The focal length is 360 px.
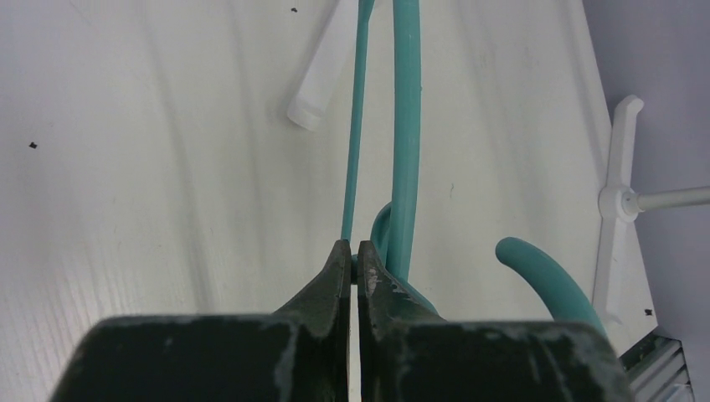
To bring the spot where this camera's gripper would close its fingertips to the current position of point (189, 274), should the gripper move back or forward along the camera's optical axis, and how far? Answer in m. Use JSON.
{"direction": "forward", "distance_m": 0.133}

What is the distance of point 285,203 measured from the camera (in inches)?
12.72

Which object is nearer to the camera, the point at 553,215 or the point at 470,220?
the point at 470,220

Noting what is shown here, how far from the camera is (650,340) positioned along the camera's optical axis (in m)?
0.60

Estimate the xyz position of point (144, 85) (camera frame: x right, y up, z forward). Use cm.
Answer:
(-16.9, 9.1, 28.0)

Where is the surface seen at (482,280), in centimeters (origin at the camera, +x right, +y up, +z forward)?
(14.3, -9.2, 42.3)

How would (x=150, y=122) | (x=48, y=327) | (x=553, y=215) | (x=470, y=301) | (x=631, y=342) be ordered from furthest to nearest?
1. (x=631, y=342)
2. (x=553, y=215)
3. (x=470, y=301)
4. (x=150, y=122)
5. (x=48, y=327)

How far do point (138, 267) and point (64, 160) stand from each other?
9.1cm

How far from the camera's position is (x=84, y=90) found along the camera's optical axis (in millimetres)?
261

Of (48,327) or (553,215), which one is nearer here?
(48,327)

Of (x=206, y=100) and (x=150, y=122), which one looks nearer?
(x=150, y=122)

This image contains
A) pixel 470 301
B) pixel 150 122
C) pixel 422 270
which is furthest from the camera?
pixel 470 301

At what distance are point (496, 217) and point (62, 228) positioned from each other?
1.384 feet

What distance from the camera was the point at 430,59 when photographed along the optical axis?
0.42m

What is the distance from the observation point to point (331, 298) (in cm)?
8.5

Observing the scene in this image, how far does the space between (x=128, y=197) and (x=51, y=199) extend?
4.5 cm

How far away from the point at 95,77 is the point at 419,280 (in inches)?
13.14

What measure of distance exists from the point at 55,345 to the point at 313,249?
193 mm

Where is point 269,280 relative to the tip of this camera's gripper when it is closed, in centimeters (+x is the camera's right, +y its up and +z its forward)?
(-7.7, -4.9, 16.1)

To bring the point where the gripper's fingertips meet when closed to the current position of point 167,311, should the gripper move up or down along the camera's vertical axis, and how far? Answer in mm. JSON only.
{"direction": "down", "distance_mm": 65}

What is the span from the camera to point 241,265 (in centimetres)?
30.0

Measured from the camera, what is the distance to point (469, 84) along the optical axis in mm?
442

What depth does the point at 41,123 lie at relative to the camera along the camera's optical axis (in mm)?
249

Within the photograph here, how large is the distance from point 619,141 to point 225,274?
1.990 ft

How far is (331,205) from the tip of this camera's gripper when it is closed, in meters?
0.20

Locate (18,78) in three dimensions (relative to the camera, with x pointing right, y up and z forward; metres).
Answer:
(-0.234, 0.085, 0.245)

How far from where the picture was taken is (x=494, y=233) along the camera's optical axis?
43.9cm
